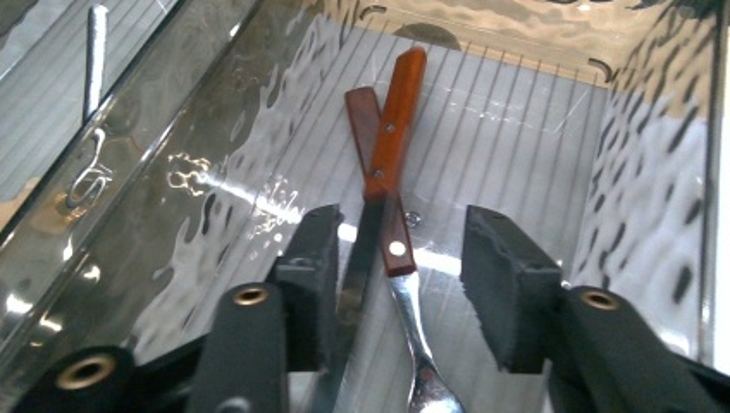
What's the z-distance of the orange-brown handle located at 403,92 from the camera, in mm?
The camera is 187 mm from the orange-brown handle located at 403,92.

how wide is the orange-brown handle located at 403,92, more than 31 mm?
no

